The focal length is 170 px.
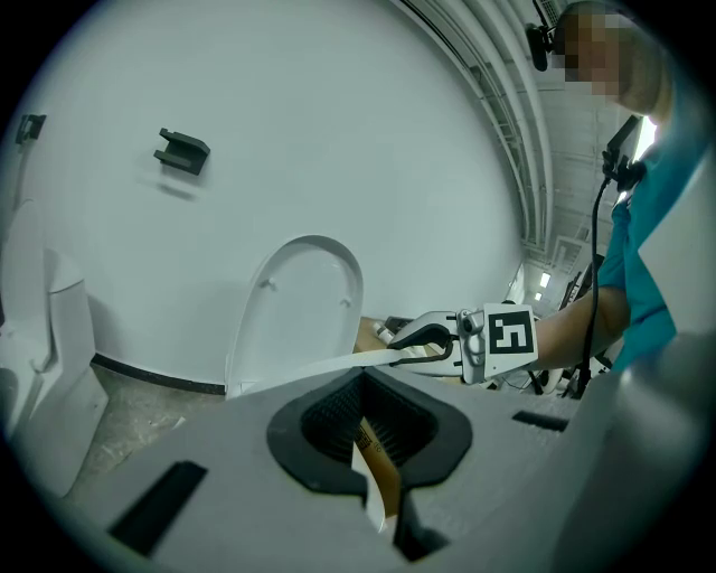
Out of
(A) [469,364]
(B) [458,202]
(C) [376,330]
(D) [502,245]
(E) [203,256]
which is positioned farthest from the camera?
(D) [502,245]

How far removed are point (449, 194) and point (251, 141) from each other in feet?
3.597

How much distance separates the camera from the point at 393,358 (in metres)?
0.232

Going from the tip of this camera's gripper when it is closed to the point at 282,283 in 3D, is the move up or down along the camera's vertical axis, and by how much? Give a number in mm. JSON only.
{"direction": "up", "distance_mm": 56}

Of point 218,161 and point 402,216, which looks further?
point 402,216

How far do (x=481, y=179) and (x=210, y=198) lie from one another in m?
1.744

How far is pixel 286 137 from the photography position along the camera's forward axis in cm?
47.1

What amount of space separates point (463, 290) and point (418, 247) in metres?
0.872

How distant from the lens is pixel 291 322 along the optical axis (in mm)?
477

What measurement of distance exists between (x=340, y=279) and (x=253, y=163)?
51.5cm

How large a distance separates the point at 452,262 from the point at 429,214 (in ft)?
1.604

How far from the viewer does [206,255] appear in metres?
0.487

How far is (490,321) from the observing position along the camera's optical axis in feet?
0.581

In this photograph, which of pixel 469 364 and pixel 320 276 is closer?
pixel 469 364

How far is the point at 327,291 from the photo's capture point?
526 millimetres

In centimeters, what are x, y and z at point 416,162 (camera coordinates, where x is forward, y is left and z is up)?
(75.3, -30.6, 64.2)

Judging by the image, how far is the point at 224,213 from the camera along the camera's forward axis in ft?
1.556

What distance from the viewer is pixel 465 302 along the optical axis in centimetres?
160.2

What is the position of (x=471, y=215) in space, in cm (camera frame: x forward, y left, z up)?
(114.6, -89.9, 55.1)

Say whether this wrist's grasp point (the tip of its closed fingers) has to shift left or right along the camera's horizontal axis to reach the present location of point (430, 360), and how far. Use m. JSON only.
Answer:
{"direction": "right", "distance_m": 0.092}

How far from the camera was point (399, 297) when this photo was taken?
3.385 feet

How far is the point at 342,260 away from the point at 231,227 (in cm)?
42.4

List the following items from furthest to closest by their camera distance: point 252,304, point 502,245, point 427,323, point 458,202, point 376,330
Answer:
point 502,245 → point 458,202 → point 376,330 → point 252,304 → point 427,323

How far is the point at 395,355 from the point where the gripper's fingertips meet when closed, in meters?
0.145

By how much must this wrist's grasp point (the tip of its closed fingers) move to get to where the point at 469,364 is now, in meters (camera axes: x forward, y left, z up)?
(0.078, -0.139, -0.052)

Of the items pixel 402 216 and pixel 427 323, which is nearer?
pixel 427 323

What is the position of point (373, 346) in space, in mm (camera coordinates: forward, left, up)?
(692, -62, -264)
